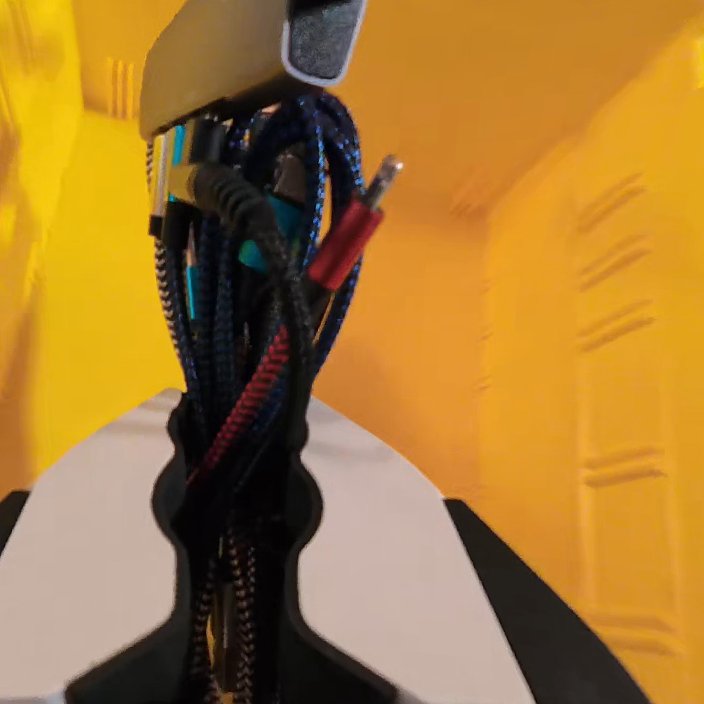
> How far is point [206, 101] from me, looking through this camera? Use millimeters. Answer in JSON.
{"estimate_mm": 97}
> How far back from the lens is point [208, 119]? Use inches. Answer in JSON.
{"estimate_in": 3.9}
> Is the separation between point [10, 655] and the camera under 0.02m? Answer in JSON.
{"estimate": false}
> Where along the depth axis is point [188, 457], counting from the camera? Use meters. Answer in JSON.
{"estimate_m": 0.116}
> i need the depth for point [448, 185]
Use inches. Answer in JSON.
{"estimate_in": 10.6}
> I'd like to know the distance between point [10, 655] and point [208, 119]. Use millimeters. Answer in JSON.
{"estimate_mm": 88}
